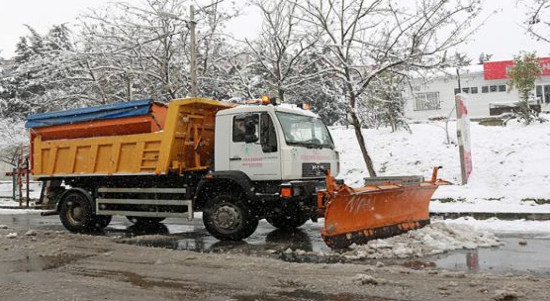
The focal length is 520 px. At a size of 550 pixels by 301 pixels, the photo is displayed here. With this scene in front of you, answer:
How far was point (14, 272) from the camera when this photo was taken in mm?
6966

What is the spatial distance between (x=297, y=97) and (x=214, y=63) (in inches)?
138

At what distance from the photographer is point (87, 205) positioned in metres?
11.8

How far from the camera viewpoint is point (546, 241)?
358 inches

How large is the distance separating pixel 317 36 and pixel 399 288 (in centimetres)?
1261

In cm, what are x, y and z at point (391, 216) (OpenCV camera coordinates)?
(200, 113, 899)

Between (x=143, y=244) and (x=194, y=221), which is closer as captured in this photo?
(x=143, y=244)

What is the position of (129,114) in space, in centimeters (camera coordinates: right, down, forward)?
(-305, -75, 1078)

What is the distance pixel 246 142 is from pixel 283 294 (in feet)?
14.3

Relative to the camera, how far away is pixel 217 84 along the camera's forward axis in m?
20.2

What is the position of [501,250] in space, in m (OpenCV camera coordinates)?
(3.50, 1.54, 8.13)

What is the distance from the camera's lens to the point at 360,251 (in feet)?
25.2

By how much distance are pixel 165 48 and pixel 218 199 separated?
11.2 metres

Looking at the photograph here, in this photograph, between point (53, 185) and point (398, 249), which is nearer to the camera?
point (398, 249)

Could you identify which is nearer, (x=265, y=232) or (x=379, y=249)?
(x=379, y=249)

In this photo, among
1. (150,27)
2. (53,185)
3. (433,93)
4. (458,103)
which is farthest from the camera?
(433,93)

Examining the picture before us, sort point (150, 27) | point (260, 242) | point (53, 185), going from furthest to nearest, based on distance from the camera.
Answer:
point (150, 27)
point (53, 185)
point (260, 242)

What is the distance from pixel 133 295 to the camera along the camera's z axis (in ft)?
18.2

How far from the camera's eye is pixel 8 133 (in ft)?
92.8

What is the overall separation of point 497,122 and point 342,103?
28.7 feet

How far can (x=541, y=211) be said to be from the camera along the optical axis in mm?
12400

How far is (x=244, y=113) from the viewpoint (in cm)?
970

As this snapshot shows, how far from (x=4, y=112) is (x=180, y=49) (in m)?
27.3
